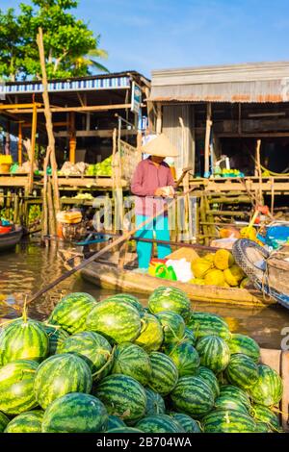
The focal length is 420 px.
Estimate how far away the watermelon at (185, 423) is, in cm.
175.0
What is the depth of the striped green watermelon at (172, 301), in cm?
249.6
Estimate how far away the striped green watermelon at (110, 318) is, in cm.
198.9
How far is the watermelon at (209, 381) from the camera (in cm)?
209.8
